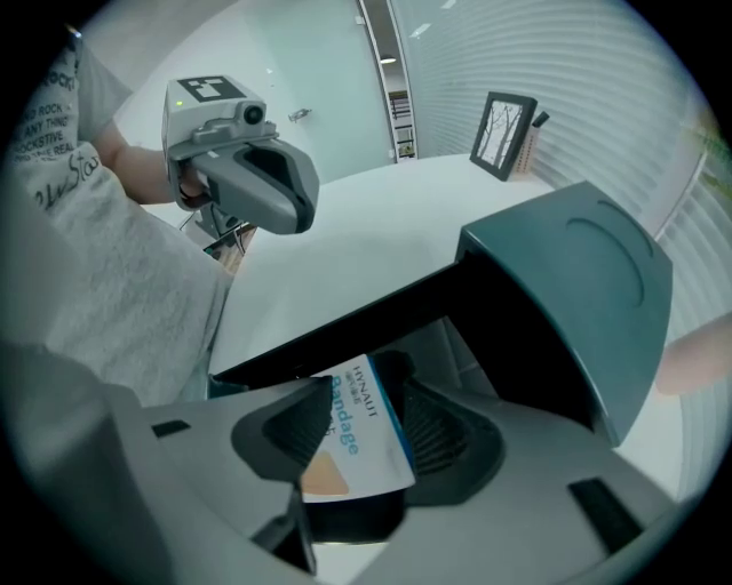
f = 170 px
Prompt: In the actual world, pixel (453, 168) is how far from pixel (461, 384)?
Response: 37.0 cm

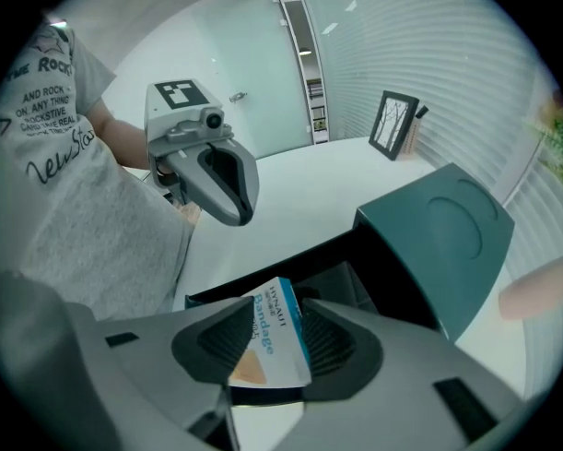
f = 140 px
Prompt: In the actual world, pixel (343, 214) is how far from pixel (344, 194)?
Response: 5.1 cm

